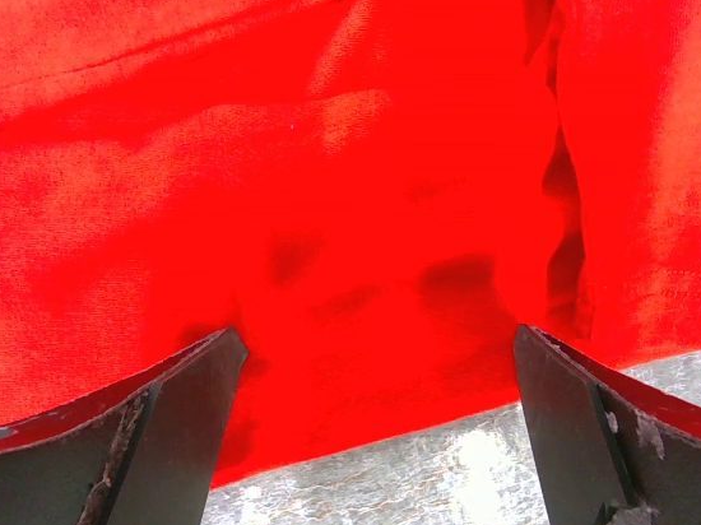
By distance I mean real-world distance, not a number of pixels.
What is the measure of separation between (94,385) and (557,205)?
0.485 feet

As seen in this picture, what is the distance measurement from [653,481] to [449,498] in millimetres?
100

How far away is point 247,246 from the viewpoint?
14.7 centimetres

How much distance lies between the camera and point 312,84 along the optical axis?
14.2 cm

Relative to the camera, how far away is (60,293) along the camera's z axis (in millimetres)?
150

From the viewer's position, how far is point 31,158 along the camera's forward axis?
145mm

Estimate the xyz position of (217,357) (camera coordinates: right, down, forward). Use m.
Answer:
(-0.035, 0.025, 0.132)

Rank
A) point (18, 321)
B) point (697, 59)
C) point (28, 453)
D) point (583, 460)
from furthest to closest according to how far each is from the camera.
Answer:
point (18, 321) > point (697, 59) > point (583, 460) > point (28, 453)

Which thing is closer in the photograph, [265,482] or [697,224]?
[697,224]

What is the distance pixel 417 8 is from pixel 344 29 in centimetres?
2.1

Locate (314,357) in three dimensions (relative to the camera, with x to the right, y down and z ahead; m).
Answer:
(-0.011, 0.029, 0.150)

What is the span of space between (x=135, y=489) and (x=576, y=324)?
0.406 ft

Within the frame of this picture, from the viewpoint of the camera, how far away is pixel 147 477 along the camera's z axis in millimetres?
93

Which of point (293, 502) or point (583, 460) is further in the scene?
point (293, 502)

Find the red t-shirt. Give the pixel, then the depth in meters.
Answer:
[347, 163], 0.143 meters

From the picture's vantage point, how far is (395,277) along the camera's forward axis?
0.148 metres

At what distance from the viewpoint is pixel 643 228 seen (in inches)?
5.39

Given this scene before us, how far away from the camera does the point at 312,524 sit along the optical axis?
0.159 meters
